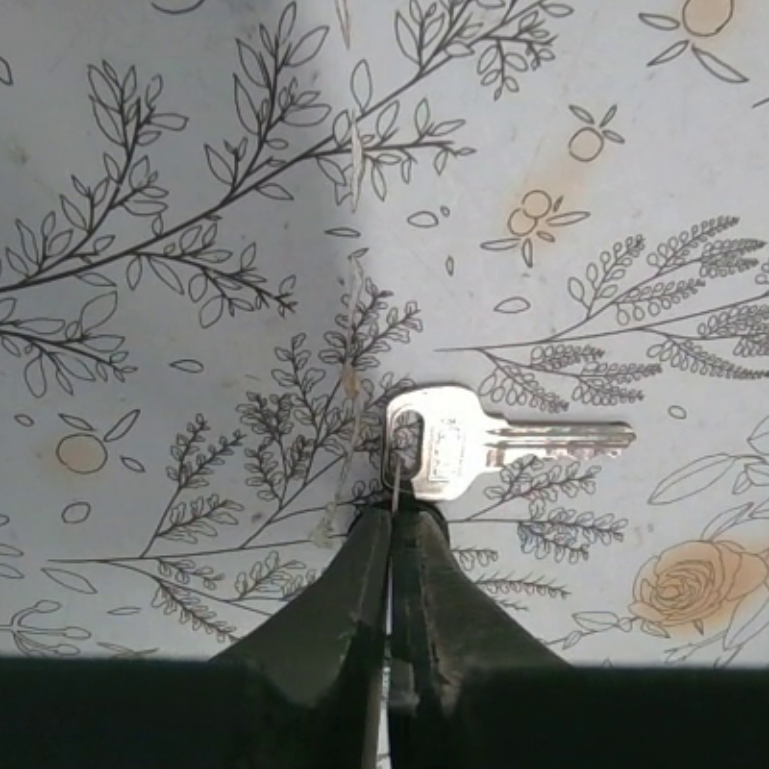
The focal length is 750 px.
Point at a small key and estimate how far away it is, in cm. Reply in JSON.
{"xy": [468, 443], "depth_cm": 15.1}
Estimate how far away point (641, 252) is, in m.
0.138
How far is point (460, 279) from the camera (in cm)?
13.6
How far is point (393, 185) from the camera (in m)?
0.127
